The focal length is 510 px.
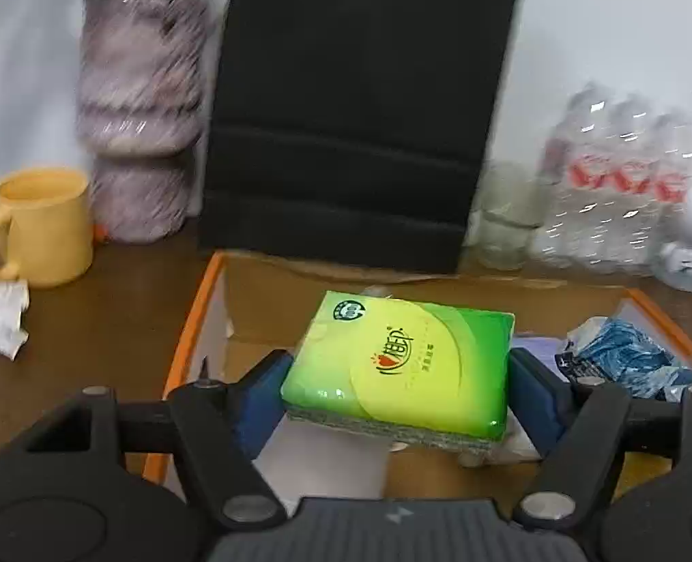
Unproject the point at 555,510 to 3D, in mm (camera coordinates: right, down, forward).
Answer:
(27, 31, 59)

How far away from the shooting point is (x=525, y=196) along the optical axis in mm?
540

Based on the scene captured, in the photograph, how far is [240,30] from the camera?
39.3 centimetres

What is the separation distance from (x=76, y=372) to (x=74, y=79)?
14.80 inches

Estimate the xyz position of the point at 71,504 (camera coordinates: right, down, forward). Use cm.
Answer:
(-3.9, 3.1, 5.9)

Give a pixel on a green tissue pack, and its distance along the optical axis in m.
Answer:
(404, 371), 0.143 m

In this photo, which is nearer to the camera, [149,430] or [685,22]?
[149,430]

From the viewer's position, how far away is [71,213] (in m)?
0.385

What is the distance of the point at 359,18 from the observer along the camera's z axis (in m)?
0.394

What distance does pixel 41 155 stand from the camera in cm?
54.7

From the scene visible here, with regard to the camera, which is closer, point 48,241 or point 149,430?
point 149,430

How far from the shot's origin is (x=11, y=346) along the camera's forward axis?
0.303m

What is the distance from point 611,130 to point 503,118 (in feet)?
0.425

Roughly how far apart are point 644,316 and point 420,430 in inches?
12.09

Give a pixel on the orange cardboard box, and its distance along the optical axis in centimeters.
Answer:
(192, 323), 26.7 centimeters

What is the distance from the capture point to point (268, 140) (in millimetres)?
439

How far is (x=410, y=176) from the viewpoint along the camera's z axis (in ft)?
1.489

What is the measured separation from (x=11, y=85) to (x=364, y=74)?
452 millimetres

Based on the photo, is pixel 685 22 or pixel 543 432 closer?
pixel 543 432
